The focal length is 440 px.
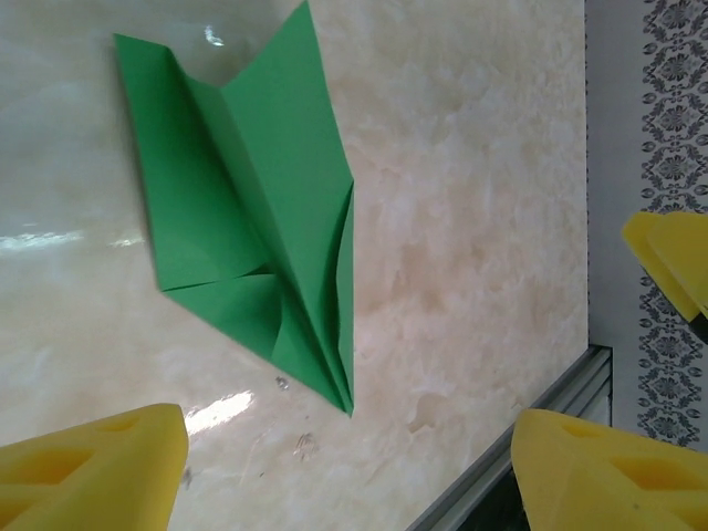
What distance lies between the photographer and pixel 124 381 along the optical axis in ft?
0.545

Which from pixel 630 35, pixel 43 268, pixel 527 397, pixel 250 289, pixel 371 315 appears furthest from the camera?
pixel 630 35

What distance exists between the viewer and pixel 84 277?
15.5 cm

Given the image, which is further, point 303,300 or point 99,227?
point 303,300

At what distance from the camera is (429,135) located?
0.966 ft

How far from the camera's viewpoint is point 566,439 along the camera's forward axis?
2.92 inches

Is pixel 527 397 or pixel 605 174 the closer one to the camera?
pixel 527 397

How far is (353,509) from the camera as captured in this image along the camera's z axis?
0.859 ft

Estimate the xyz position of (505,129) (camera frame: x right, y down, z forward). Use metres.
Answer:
(0.135, -0.119, 0.370)

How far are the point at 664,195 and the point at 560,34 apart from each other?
0.265 meters

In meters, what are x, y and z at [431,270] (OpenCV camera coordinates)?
(0.060, 0.001, 0.305)

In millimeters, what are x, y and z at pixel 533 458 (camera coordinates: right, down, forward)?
(37, 37, 84)

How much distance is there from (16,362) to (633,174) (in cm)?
67.1

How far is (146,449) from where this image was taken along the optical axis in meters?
0.077

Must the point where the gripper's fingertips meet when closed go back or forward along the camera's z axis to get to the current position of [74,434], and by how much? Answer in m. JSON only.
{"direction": "back", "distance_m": 0.018}

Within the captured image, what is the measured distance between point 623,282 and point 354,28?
1.816 ft

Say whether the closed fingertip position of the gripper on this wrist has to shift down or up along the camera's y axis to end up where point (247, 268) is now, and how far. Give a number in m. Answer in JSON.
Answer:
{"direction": "up", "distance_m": 0.035}

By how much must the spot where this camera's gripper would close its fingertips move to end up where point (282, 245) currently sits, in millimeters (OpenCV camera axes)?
(-29, -45, 96)

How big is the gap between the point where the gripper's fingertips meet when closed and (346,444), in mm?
174

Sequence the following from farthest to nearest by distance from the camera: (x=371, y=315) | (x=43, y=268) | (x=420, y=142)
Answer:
(x=420, y=142), (x=371, y=315), (x=43, y=268)

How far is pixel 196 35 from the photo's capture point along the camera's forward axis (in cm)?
17.8

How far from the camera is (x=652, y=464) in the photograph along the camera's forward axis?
7.0 centimetres

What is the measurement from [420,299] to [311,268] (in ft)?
0.373

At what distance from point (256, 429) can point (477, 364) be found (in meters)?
0.213

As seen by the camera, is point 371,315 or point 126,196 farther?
point 371,315

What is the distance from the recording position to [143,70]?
0.528 ft

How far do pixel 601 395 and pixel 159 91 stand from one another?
2.219ft
